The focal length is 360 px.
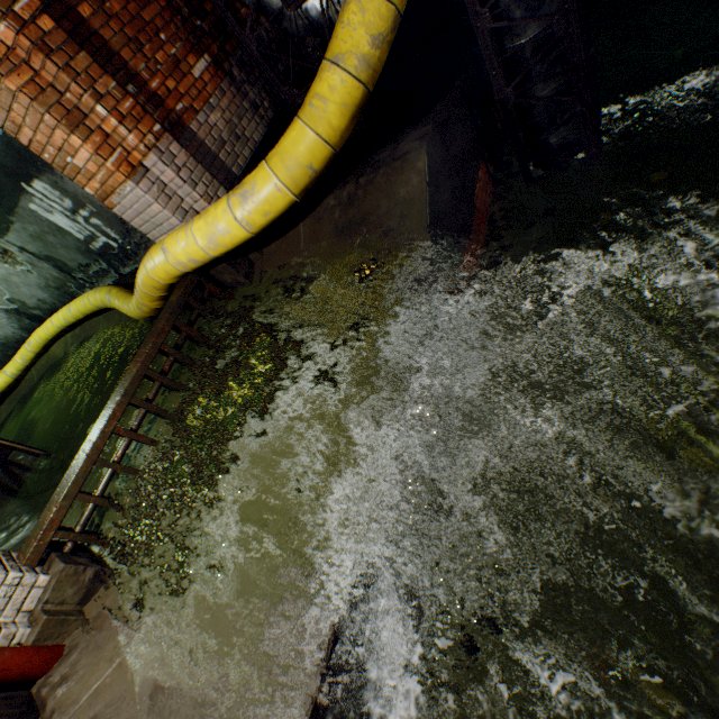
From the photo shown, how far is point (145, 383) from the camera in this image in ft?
17.2

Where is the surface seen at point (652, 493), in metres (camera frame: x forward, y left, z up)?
(5.01, -4.08, -1.87)

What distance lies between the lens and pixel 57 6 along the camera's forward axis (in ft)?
9.76

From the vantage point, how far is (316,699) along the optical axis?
1.61 m

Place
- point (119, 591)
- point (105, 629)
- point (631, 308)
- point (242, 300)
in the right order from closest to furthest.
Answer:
point (105, 629) → point (119, 591) → point (242, 300) → point (631, 308)

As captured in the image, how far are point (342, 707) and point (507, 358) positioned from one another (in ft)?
12.2

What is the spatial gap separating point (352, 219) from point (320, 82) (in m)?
1.03

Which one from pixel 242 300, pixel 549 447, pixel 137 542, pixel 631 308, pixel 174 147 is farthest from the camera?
pixel 631 308

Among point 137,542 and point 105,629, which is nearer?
point 105,629

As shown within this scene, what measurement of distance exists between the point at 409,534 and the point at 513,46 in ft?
14.1

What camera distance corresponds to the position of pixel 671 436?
5.26 meters

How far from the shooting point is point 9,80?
275 cm

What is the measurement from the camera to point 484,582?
391 cm

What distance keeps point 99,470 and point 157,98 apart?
4181 mm

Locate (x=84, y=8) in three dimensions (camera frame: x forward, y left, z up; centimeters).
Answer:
(312, 239, 305)

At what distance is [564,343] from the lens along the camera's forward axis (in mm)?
6344

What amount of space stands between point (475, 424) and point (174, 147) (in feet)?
13.9

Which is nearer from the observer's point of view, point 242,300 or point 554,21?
point 554,21

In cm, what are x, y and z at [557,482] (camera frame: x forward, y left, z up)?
(531, -293, -182)

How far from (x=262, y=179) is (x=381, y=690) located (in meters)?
3.60

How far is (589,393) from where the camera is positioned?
5863 millimetres

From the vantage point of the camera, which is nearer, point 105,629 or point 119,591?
point 105,629

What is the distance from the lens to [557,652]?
4469 millimetres
